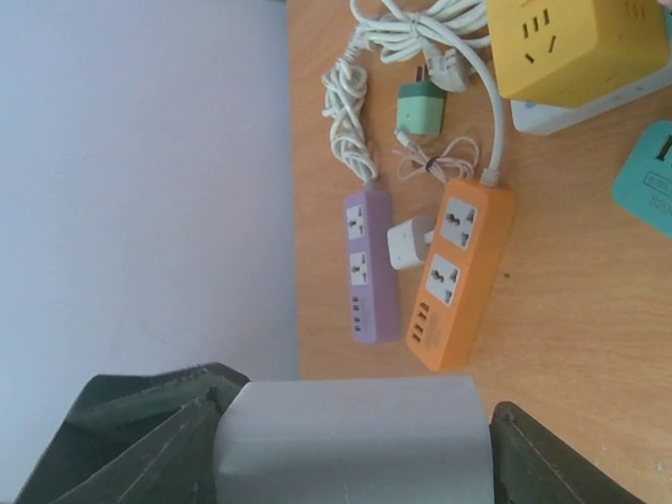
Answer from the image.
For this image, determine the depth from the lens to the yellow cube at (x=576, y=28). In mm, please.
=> 211 millimetres
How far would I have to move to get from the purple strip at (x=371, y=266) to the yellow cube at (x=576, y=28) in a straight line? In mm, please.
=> 308 millimetres
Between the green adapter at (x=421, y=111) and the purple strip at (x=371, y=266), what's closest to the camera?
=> the green adapter
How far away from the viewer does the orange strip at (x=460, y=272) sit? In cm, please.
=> 36.9 centimetres
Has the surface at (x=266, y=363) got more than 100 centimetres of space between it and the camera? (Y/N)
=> N
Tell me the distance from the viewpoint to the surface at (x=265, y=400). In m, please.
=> 0.096 metres
